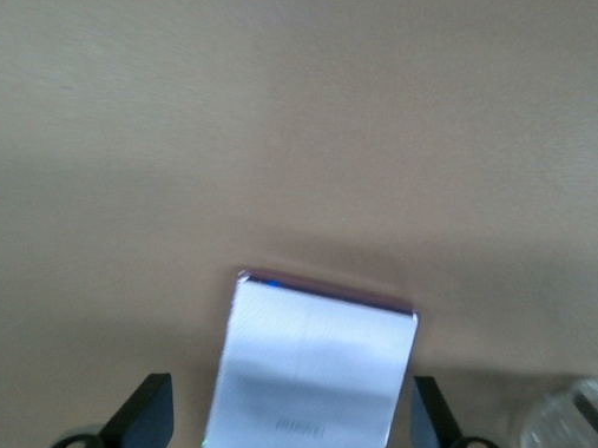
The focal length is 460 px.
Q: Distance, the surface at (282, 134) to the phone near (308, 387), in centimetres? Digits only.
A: 10.4
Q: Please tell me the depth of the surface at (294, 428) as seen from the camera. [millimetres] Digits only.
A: 187
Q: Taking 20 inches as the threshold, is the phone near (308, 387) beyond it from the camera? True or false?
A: False.
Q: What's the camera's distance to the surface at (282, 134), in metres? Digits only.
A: 0.189
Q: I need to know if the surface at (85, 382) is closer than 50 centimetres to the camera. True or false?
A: True.
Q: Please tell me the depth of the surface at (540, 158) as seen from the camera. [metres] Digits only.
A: 0.183
